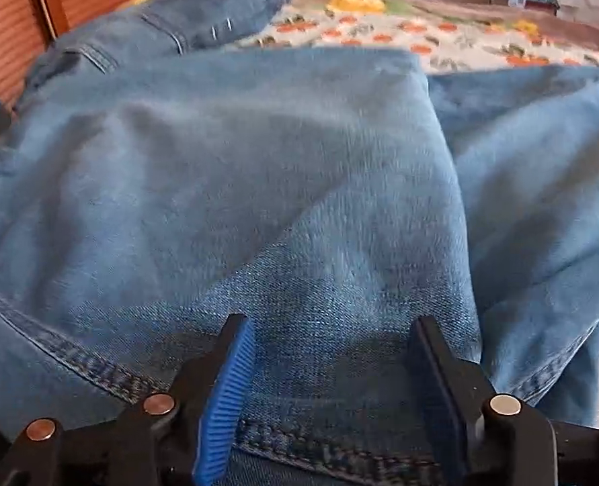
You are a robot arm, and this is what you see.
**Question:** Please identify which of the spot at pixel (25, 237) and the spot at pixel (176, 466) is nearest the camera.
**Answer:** the spot at pixel (176, 466)

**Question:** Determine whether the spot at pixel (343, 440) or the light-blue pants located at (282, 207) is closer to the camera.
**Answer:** the spot at pixel (343, 440)

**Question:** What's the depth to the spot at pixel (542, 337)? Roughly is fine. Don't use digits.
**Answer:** eleven centimetres

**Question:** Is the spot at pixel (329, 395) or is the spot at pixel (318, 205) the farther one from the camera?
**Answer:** the spot at pixel (318, 205)

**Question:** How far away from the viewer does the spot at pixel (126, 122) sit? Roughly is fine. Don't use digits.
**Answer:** twenty-four centimetres

